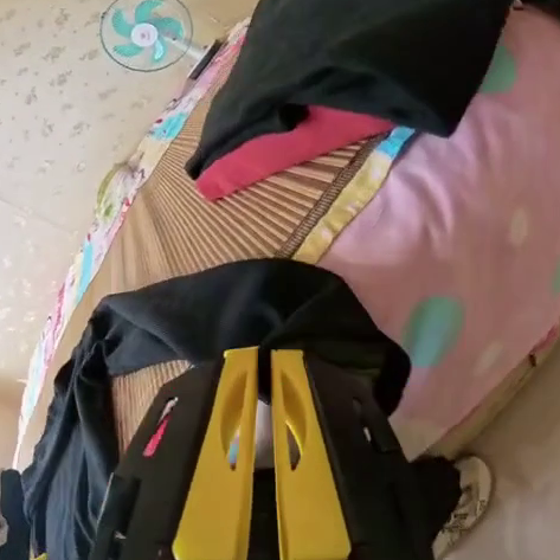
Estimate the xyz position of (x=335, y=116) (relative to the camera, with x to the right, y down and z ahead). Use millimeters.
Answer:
(52, -153, 297)

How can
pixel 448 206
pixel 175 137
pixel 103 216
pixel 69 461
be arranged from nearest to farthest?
pixel 448 206 → pixel 69 461 → pixel 175 137 → pixel 103 216

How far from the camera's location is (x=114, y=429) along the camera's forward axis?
0.42 metres

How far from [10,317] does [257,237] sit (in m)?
2.42

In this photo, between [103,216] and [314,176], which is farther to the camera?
[103,216]

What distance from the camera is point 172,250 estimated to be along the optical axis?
584 millimetres

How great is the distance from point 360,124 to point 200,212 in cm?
34.4

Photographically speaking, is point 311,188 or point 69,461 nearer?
point 311,188

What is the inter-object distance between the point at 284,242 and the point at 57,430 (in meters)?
0.68

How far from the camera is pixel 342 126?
30.5cm

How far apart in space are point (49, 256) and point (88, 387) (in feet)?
6.12

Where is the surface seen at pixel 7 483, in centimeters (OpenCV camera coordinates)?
(-92.2, 62.4, 72.8)

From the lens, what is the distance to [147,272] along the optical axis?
25.25 inches

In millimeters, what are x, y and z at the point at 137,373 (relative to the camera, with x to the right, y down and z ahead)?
(-210, 131, 445)

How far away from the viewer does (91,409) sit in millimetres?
444

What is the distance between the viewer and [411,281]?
0.28 metres

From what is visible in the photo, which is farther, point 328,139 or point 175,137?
point 175,137

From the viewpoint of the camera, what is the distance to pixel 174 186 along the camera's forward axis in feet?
2.59

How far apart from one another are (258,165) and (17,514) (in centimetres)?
117.1

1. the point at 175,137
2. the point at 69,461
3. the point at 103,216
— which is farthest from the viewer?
the point at 103,216

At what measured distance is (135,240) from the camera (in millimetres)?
856

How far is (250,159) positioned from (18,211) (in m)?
2.06

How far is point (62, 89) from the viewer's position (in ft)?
5.10
